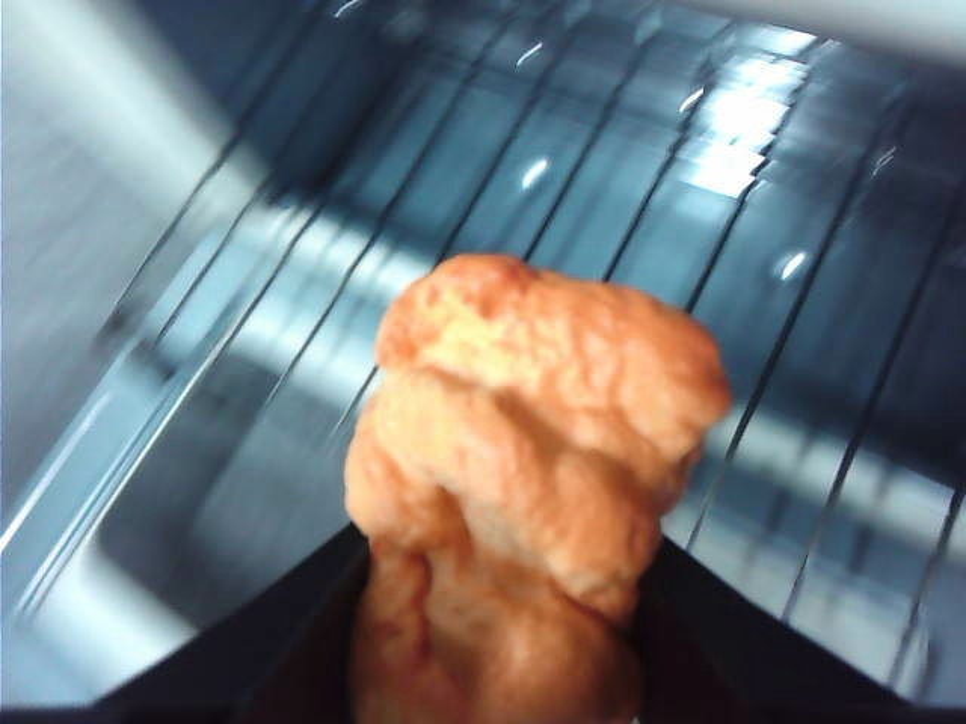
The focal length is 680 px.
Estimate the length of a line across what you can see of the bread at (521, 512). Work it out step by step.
Real size ≈ 4.5 cm
Opposite edges: (346, 467), (657, 547)
Apparent size = √((657 - 346)² + (547 - 467)²) = 321 px
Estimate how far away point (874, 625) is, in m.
0.207
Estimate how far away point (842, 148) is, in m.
0.247
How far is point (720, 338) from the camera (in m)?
0.234
